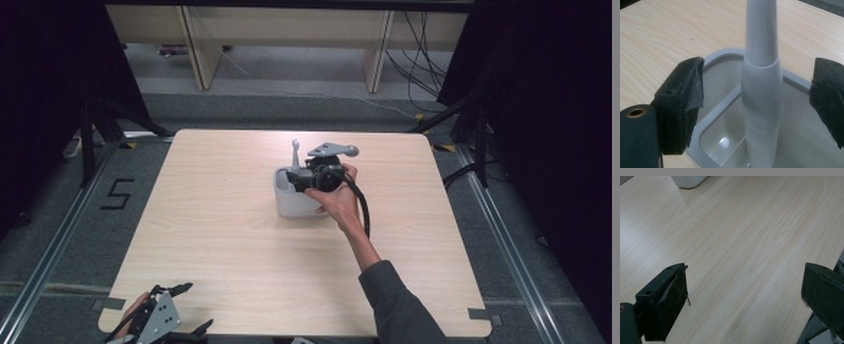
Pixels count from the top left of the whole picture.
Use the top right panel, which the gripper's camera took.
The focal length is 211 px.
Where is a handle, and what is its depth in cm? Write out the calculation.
Location: (761, 62)
Edge pixels: (744, 58), (778, 58)
Size in the image = 778 - 744 = 34 px
True size ≈ 1.6 cm
Distance = focal length * true size / size in the image = 211 * 1.6 / 34 = 9.9 cm
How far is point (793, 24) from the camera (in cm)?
35.9
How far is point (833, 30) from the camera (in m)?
0.342
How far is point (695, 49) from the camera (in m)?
0.328
